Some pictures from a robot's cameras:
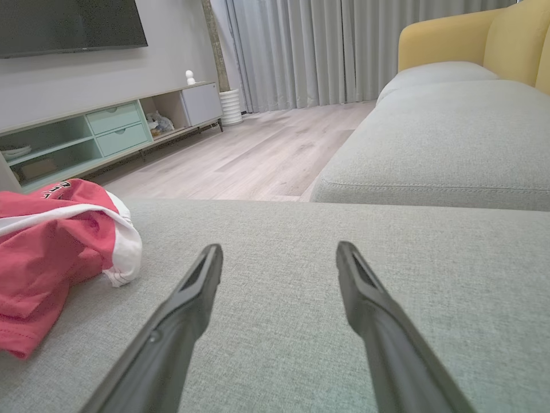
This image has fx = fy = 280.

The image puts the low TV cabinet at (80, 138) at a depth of 193.0 cm.
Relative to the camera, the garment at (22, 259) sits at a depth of 21.4 cm.
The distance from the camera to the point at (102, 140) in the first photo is 195.8 cm.
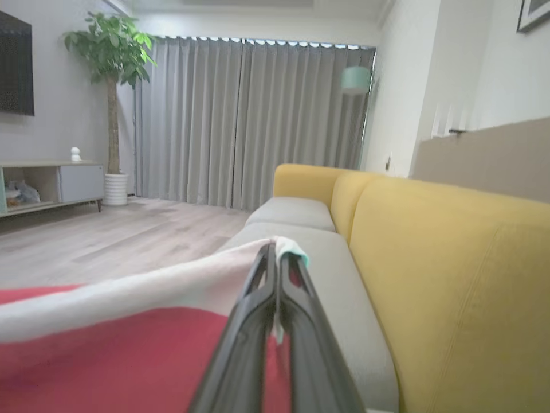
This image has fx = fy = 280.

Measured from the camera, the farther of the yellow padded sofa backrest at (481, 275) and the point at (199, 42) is the point at (199, 42).
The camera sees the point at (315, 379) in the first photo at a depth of 14.7 cm.
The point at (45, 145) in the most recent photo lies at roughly 255.6 cm from the camera.
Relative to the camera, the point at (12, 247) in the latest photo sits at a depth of 173.3 cm.
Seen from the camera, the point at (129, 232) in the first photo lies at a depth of 27.4 cm.
